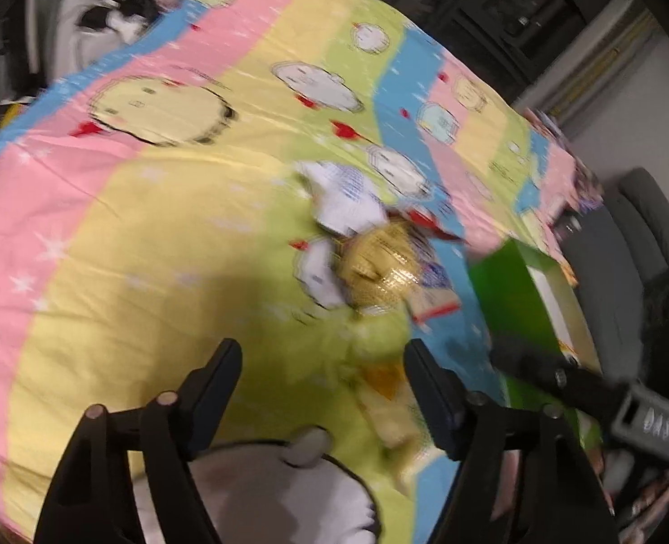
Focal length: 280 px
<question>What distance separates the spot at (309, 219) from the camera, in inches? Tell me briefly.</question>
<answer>Measured from the camera, the spot at (309, 219) is 8.4 in away.</answer>
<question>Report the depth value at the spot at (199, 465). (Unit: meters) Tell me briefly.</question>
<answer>In camera coordinates, the spot at (199, 465) has a depth of 0.090 m.</answer>
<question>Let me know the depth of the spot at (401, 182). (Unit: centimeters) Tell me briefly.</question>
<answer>The spot at (401, 182) lies at roughly 32.8 cm from the camera.</answer>
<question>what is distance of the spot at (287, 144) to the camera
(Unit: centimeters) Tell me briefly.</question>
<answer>Relative to the camera, the spot at (287, 144) sits at a depth of 25.2 cm.</answer>
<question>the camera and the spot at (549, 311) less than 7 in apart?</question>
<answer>no</answer>
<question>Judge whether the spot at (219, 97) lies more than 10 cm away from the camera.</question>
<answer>yes</answer>
